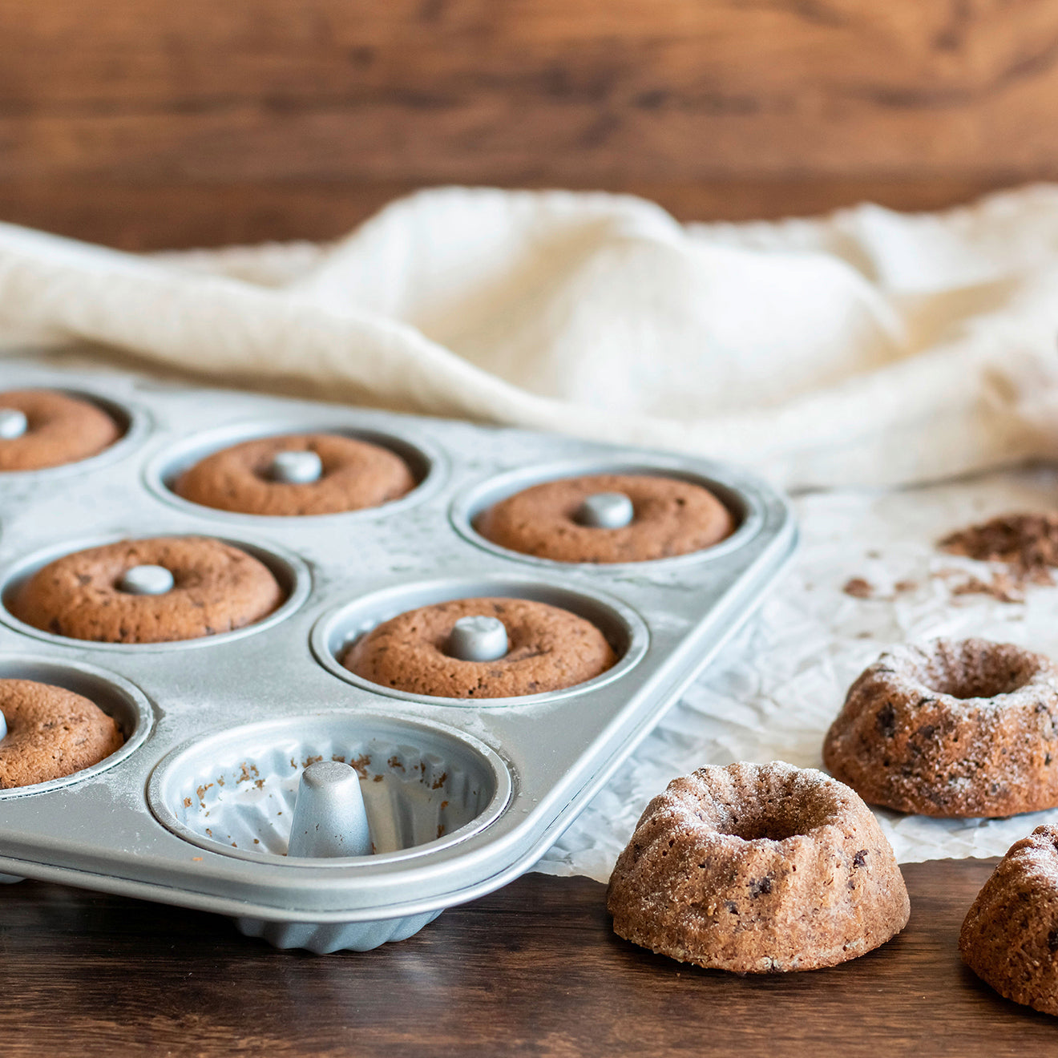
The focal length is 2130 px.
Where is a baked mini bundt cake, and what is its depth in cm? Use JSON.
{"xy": [757, 872], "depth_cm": 59.8}
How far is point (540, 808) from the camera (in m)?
0.612
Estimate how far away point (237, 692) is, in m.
0.678
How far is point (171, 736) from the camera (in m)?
0.647
